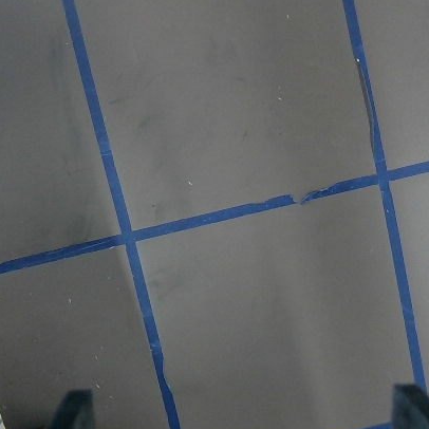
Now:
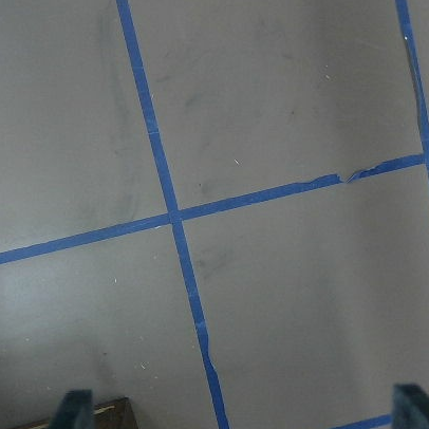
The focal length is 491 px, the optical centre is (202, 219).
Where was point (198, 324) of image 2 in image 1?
[152, 344]
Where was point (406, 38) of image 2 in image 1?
[358, 61]
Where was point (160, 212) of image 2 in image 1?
[113, 233]
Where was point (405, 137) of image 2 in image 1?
[358, 159]
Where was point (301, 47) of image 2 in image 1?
[253, 69]
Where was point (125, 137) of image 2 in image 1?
[78, 159]
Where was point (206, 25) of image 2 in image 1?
[158, 48]
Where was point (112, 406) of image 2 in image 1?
hidden
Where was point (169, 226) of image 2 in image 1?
[123, 247]
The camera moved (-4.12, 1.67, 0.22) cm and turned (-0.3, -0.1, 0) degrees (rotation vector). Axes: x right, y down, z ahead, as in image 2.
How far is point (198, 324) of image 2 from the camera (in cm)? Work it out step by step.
Same point in image 1: (152, 344)
Lens distortion: small
Corrected for the turn = (152, 344) rotated by (0.3, 0.1, 0) degrees = (153, 341)
Parallax in x = 153 - 198 = -45 px
Pixels from centre = 153 - 202 = -49 px
Depth = (focal length * move right - pixels from centre * move ahead) / parallax = (491 * (-4.12) - (-49) * 0.22) / (-45) = (-2022.92 - (-10.78)) / (-45) = -2012.14 / (-45) = 44.7 cm
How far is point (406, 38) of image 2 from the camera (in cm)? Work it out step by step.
Same point in image 1: (358, 61)
Lens distortion: small
Corrected for the turn = (358, 61) rotated by (0.3, 0.1, 0) degrees = (359, 58)
Parallax in x = 359 - 406 = -47 px
Pixels from centre = 359 - 202 = 157 px
Depth = (focal length * move right - pixels from centre * move ahead) / parallax = (491 * (-4.12) - 157 * 0.22) / (-47) = (-2022.92 - 34.54) / (-47) = -2057.46 / (-47) = 43.8 cm
